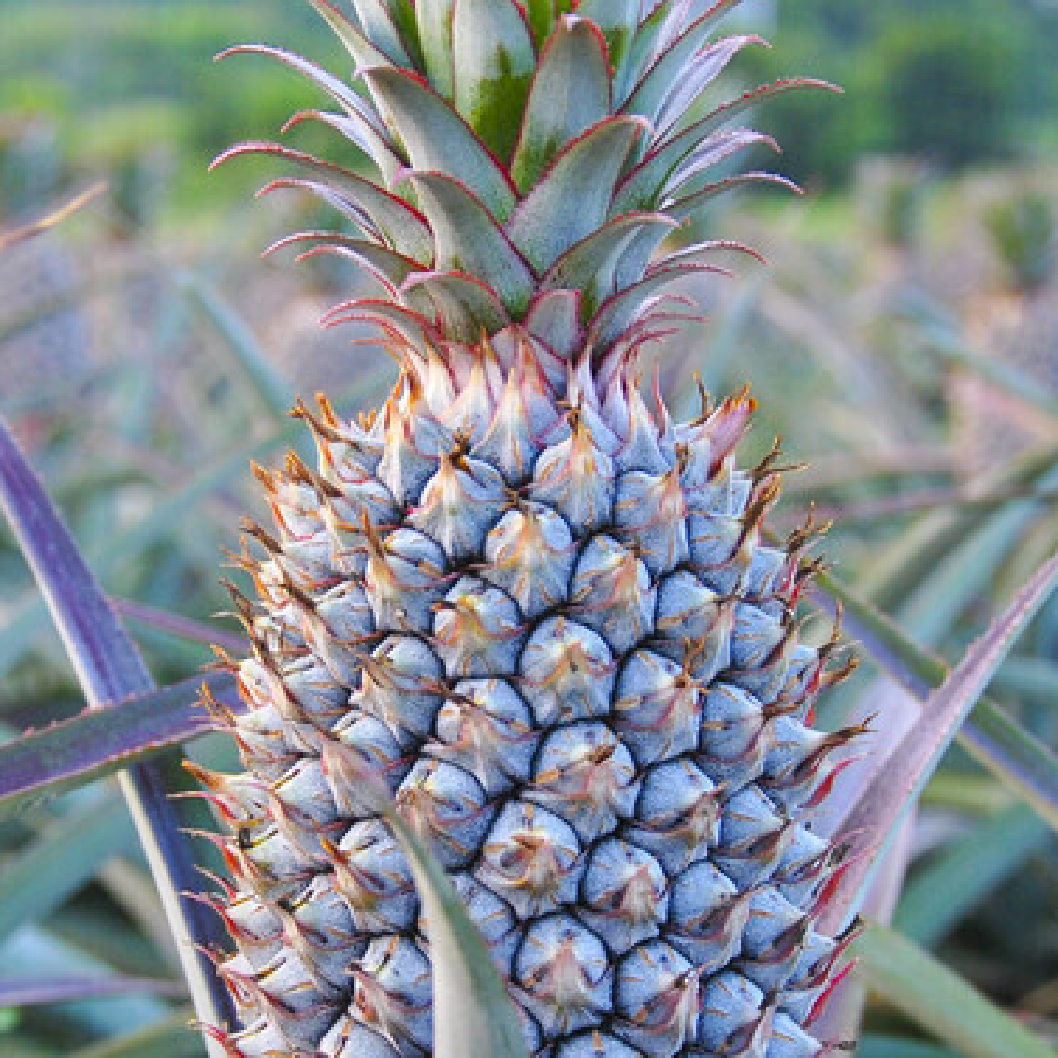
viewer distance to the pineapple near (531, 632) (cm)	37
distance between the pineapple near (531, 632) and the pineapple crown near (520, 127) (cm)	10
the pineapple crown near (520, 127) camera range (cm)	37
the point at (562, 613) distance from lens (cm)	37
